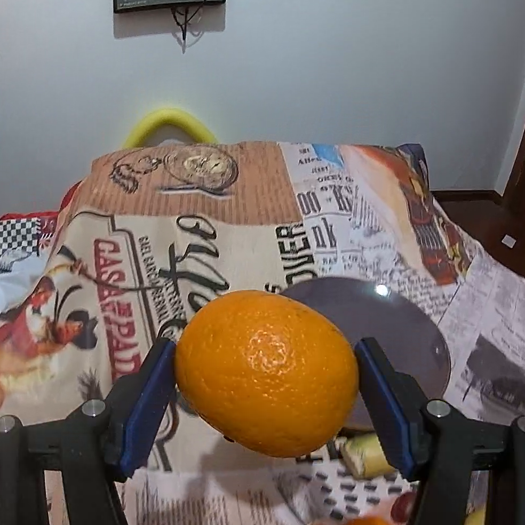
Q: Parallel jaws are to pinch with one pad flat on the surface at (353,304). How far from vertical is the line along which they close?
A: ~7°
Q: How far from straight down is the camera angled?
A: ~49°
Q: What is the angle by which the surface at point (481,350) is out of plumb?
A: ~90°
